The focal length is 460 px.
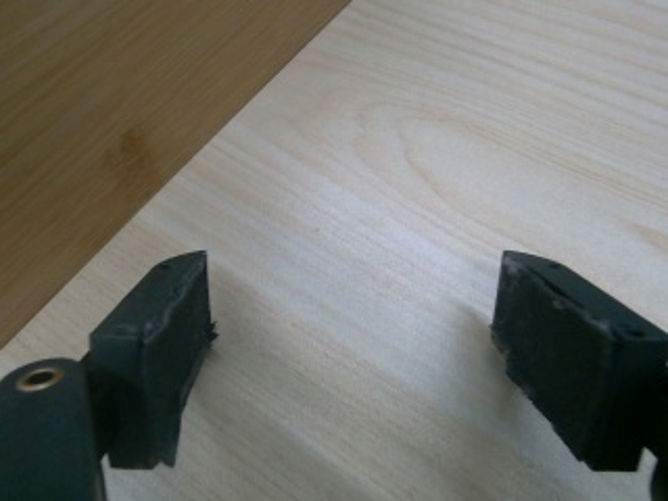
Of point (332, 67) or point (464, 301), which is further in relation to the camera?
point (332, 67)

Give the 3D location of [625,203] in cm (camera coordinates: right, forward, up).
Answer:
(7.9, 12.7, 1.3)

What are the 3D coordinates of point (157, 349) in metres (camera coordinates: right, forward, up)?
(-0.026, 0.065, -0.014)

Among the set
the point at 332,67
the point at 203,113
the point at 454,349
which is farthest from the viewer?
the point at 332,67

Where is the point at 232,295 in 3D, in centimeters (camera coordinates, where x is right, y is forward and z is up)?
(-2.5, 11.1, -1.1)

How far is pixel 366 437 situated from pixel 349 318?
0.088 feet

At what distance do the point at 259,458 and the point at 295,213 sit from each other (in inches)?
2.41

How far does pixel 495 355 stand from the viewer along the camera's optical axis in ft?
0.348

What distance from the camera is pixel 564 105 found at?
0.146 meters

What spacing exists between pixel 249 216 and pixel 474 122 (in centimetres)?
7.5

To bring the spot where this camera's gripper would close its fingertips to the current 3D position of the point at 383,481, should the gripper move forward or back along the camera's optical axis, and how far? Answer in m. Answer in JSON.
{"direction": "back", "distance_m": 0.020}

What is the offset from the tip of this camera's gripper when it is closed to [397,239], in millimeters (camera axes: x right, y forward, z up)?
(13, 8, 9)

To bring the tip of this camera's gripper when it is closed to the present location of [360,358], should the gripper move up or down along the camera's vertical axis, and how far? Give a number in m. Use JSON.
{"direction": "down", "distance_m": 0.018}

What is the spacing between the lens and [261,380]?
0.333ft

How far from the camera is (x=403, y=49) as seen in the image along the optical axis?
0.158m

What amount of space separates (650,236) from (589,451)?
7.8cm

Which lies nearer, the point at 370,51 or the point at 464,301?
the point at 464,301

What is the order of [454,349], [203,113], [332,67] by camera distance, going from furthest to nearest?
[332,67] → [203,113] → [454,349]

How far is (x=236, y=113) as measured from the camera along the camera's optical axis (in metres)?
0.141

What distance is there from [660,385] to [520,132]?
0.094 m

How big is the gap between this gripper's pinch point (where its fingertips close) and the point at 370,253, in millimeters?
10

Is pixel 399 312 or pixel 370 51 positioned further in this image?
pixel 370 51

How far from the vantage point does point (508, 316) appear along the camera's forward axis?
3.46 inches

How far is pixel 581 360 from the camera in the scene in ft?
0.224

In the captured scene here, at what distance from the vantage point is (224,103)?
0.435 ft

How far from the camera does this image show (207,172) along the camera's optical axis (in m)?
0.129

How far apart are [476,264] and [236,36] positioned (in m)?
0.089
